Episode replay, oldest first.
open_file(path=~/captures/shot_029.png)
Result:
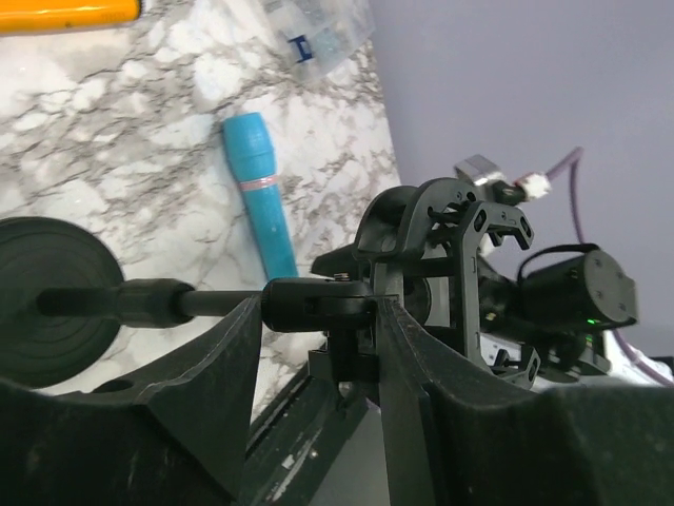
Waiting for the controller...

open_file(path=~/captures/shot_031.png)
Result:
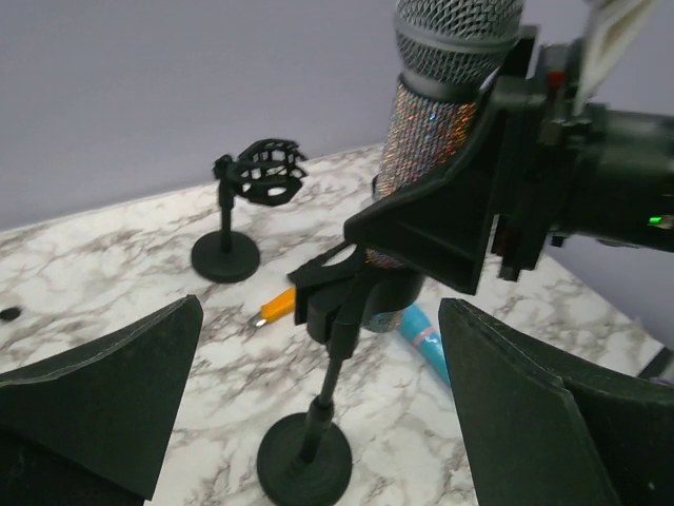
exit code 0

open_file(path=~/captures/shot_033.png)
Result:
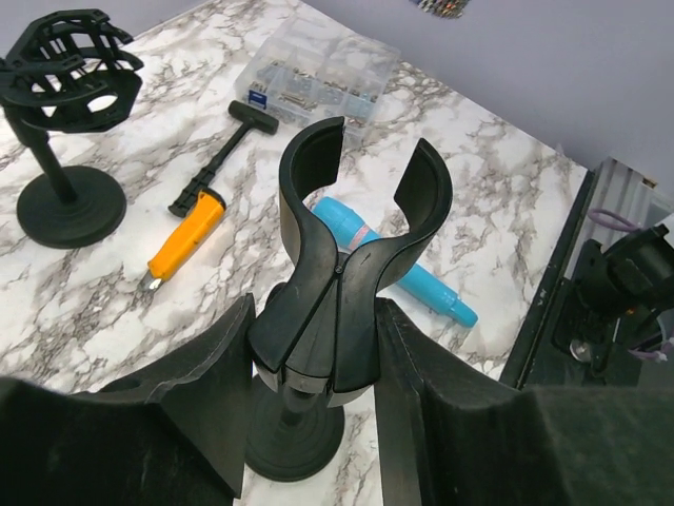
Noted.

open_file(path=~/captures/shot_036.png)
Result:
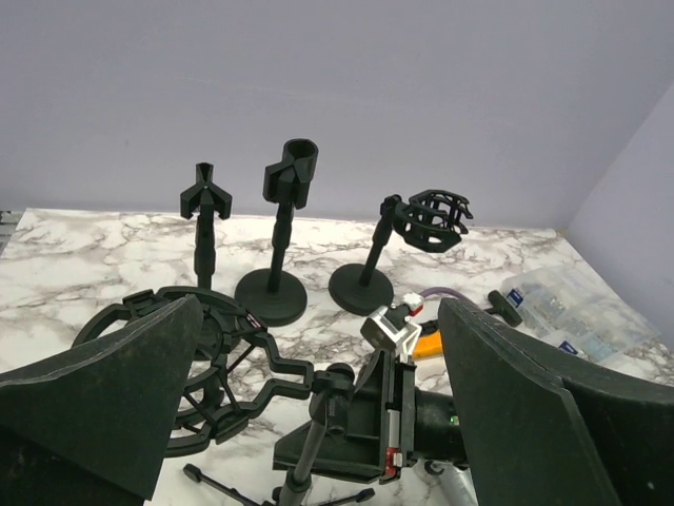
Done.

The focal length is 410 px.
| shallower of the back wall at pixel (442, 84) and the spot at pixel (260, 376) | spot at pixel (260, 376) |
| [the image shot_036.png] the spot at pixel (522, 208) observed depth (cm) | 94.6 |
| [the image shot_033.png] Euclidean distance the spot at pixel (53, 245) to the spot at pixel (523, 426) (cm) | 52.2 |
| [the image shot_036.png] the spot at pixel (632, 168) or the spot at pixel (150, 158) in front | spot at pixel (150, 158) |
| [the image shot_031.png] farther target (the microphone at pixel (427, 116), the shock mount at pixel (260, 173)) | shock mount |
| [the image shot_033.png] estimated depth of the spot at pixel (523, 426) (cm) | 4.1 |
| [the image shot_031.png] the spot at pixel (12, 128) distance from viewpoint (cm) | 55.3 |
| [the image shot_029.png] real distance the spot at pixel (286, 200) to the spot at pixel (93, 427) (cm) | 45.4 |
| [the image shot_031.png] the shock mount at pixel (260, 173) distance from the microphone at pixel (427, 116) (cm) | 35.8 |
